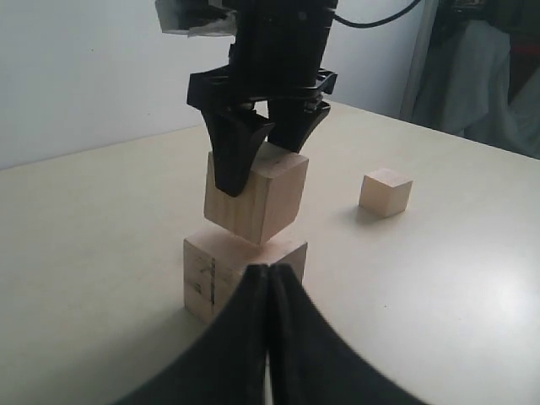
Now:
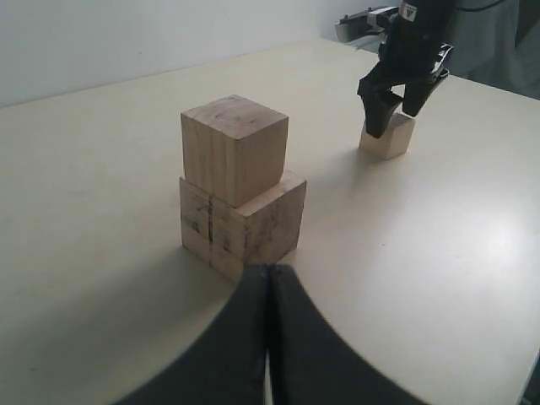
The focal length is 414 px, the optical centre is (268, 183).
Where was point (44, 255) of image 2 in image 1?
[48, 317]
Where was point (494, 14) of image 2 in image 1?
[486, 74]
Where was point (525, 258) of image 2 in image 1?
[526, 320]
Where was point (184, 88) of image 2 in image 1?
[189, 147]
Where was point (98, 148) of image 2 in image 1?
[105, 207]
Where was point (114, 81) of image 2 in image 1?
[122, 141]
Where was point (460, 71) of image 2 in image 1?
[455, 127]
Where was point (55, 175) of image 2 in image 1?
[62, 235]
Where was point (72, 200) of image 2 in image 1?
[77, 260]
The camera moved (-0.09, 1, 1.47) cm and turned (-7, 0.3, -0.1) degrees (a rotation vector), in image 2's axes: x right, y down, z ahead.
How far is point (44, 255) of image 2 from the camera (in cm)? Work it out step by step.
Same point in image 1: (48, 317)
Lens distortion: small
Corrected for the turn = (48, 317) rotated by (7, -0.3, 0.1) degrees = (52, 263)
Disparity in x = 52 − 44 = 8 px, too small to triangulate
Estimated depth ≈ 37.9 cm
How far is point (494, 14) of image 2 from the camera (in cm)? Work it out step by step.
Same point in image 1: (486, 74)
Lens distortion: small
Corrected for the turn = (486, 74) rotated by (7, -0.3, 0.1) degrees = (492, 19)
Disparity in y = 19 − 14 = 5 px, too small to triangulate
Estimated depth ≈ 164.7 cm
